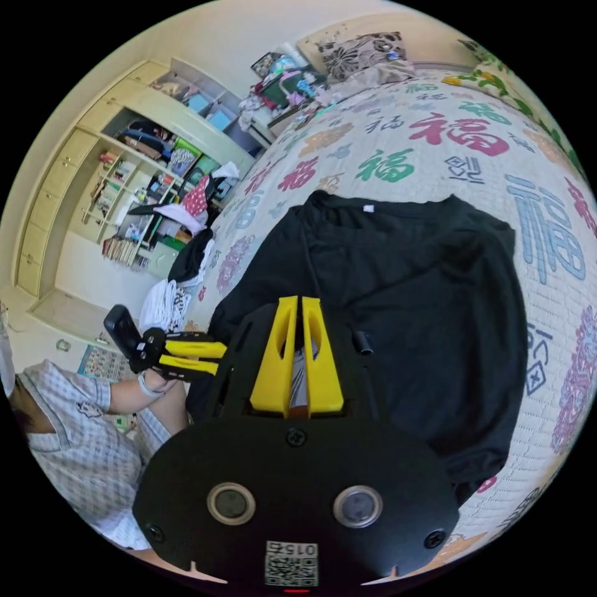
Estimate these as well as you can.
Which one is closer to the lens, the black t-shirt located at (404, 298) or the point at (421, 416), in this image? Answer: point at (421, 416)
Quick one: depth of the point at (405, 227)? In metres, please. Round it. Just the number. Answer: 0.15
